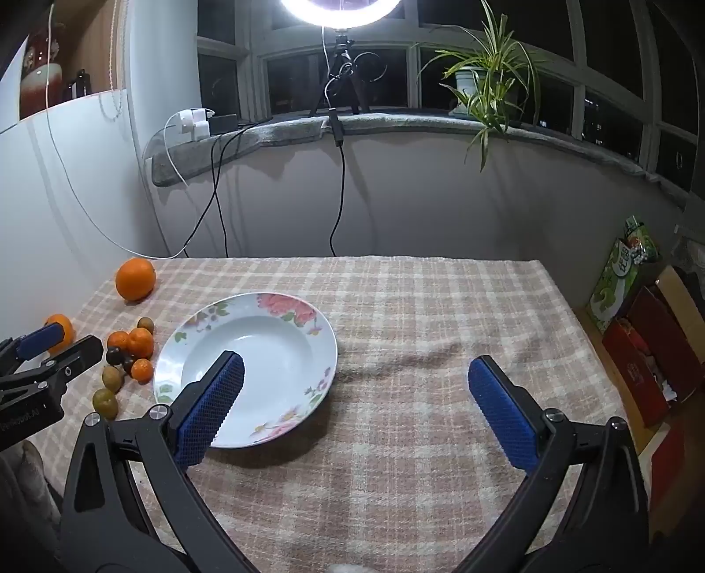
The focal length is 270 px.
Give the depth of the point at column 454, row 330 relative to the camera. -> The z-distance from the camera to the point at column 454, row 330 is 27.4 cm.
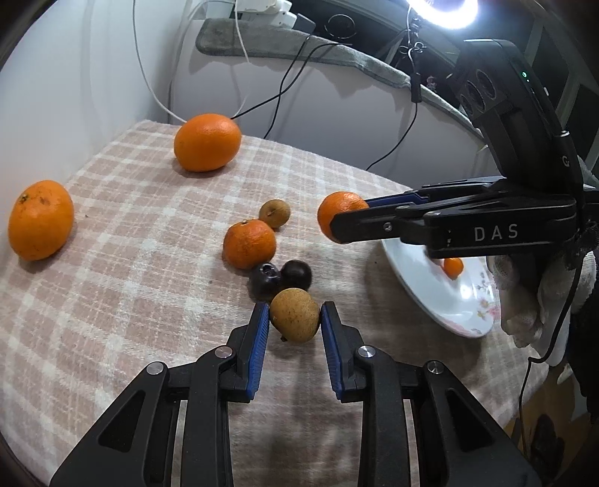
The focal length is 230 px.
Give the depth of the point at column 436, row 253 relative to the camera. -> The z-distance from the camera to the point at column 436, row 253 is 8.3 cm.
